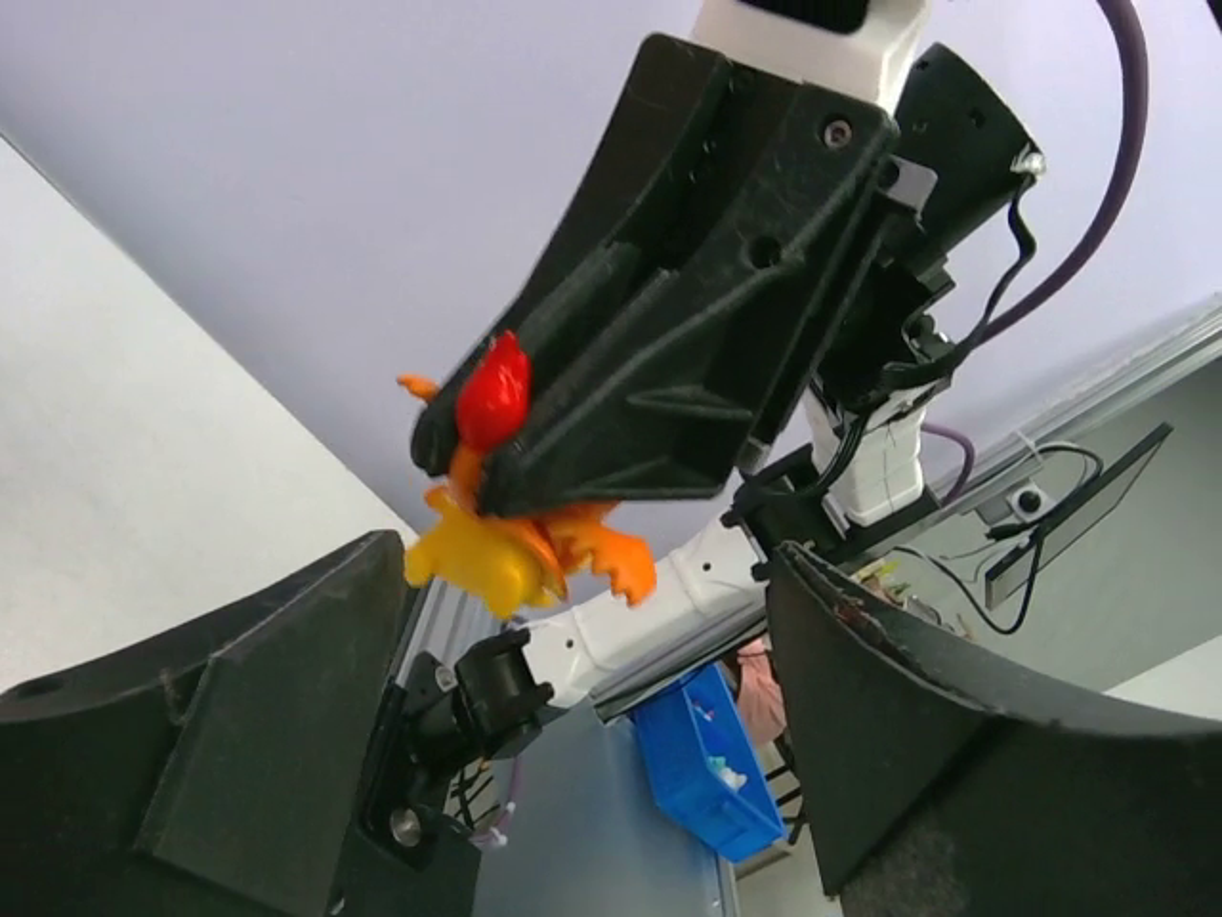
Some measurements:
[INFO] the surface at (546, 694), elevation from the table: 6 in.
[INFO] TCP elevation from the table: 15 in.
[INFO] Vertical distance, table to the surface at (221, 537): 0 in.
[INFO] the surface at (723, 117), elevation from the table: 18 in.
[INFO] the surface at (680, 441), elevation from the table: 16 in.
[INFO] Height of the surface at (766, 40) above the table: 19 in.
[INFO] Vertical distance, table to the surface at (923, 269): 19 in.
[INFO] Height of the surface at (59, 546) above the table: 0 in.
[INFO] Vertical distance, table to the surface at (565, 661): 7 in.
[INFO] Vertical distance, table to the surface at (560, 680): 6 in.
